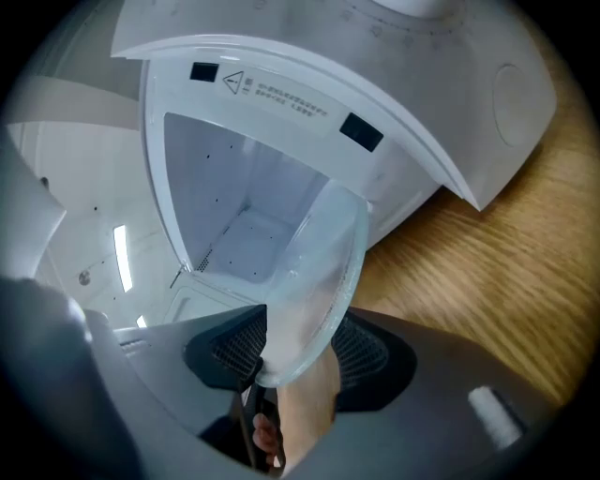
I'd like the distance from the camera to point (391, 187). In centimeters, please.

Depth: 7.7 centimeters.

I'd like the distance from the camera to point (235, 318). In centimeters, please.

Depth: 6.7 centimeters.

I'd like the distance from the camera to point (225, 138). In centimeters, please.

Depth: 17.1 centimeters.

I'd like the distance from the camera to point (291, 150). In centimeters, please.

Depth: 7.6 centimeters.

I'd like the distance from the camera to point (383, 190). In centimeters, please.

Depth: 8.0 centimeters.

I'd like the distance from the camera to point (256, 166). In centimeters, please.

Depth: 33.9 centimeters.

